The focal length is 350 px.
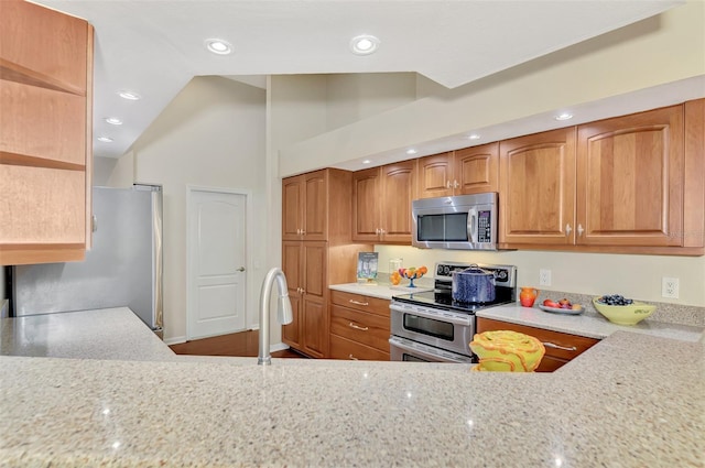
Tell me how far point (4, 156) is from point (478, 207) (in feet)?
8.54

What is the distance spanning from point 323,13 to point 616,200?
6.24 ft

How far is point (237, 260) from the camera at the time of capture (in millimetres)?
5086

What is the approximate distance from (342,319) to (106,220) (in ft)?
7.27

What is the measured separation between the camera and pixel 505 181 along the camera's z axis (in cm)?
254

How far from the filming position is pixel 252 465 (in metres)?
0.50

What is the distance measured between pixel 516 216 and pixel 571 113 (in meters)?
0.73

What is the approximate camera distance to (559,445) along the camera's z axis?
1.80ft

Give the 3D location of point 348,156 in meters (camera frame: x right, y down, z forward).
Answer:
(-0.04, -0.74, 3.35)

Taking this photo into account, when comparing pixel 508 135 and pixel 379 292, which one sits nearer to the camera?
pixel 508 135

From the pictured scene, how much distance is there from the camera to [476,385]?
77cm

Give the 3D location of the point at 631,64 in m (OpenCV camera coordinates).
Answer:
(1.41, -0.86, 1.77)

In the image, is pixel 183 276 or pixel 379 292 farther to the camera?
pixel 183 276

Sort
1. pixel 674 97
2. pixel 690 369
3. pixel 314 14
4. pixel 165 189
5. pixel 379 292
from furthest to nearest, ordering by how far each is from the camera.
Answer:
1. pixel 165 189
2. pixel 379 292
3. pixel 674 97
4. pixel 314 14
5. pixel 690 369

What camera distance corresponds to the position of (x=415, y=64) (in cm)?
185

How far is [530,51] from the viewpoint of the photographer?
173cm

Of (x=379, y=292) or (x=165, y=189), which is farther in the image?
(x=165, y=189)

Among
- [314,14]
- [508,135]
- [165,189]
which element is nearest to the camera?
[314,14]

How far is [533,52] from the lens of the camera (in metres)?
1.74

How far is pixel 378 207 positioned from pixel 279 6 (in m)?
2.34

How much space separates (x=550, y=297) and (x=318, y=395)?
95.7 inches

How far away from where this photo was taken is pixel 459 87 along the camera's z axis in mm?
2461

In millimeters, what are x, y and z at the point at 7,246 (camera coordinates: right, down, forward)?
(-1254, 44, 1273)
